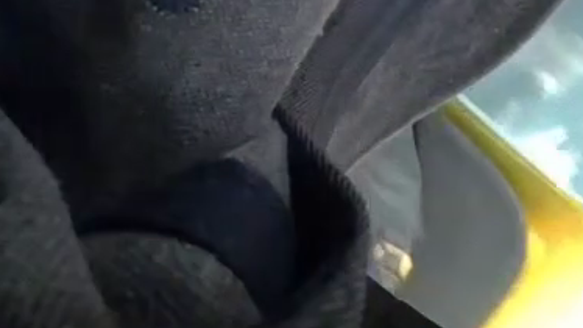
[request] Camera-wise, the point at (484, 206) or the point at (566, 141), which is closer? Tell me briefly.
[reply] The point at (484, 206) is the nearer one.
[request] camera-to-point at (532, 108) minus camera-to-point at (228, 125), in cm? A rough figure will do. Tell me briefly.
[reply] About 28cm.
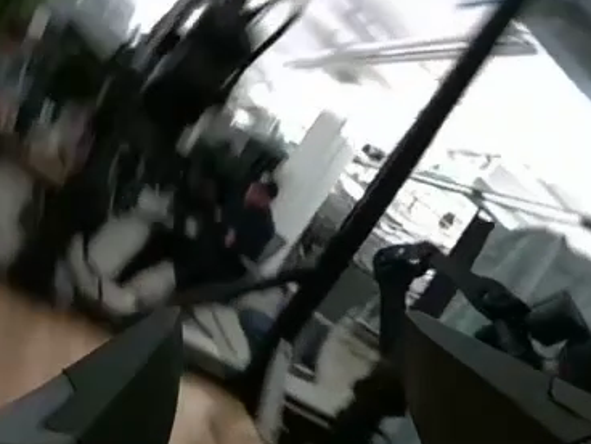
[request] Camera-wise, the point at (244, 32) or the point at (34, 203), which is closer? Tell me briefly.
[reply] The point at (244, 32) is the nearer one.
[request] camera-to-point at (12, 224) minus camera-to-point at (175, 110), in cm? A rough figure will do. Tell me briefly.
[reply] About 23cm.
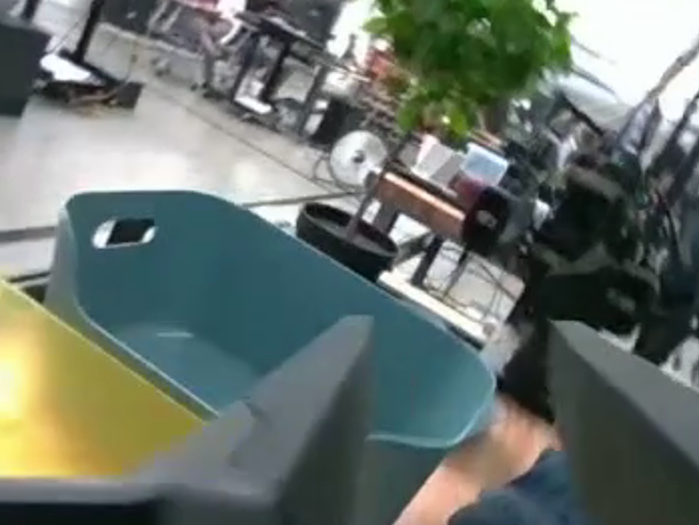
[request] Camera-wise, the point at (417, 387) or the point at (543, 421), which is closer? Tell me briefly.
[reply] The point at (417, 387) is the nearer one.
[request] camera-to-point at (537, 385) minus camera-to-point at (79, 363), in cm? A rough figure will do. Tell me briefly.
[reply] About 37cm.
